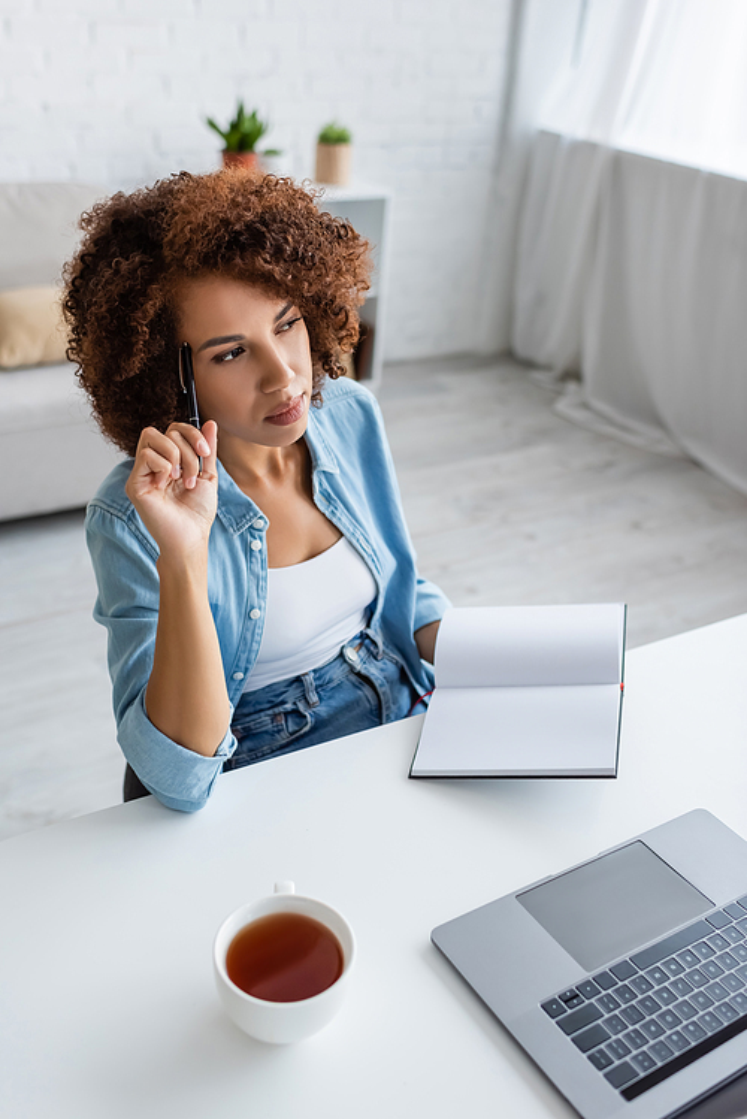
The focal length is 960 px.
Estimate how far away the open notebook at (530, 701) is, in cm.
97.4
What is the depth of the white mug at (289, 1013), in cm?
62.1
